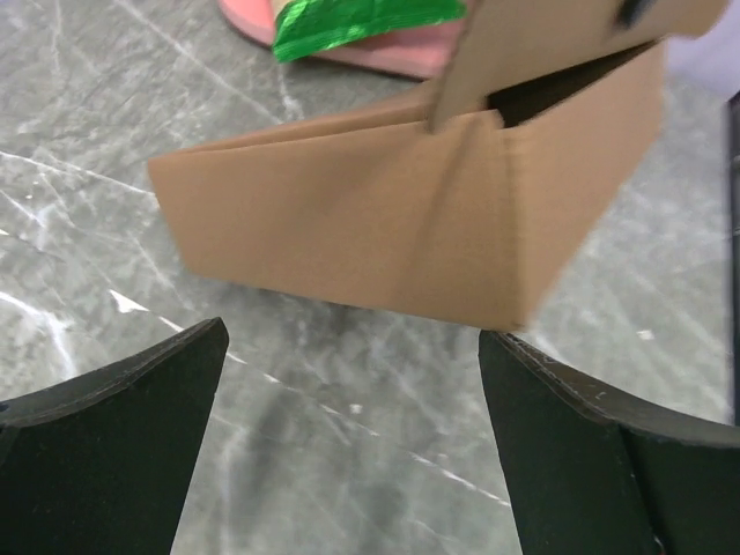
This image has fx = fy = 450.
**Question:** If someone wants the gripper to touch the green packet @ (309, 26), which way, right or left, should they move it in the camera's view?
**Answer:** Left

**Question:** Annotating this image, I draw a line starting at the green packet @ (309, 26) and ending at the gripper. Does it head left or right?
**Answer:** Right

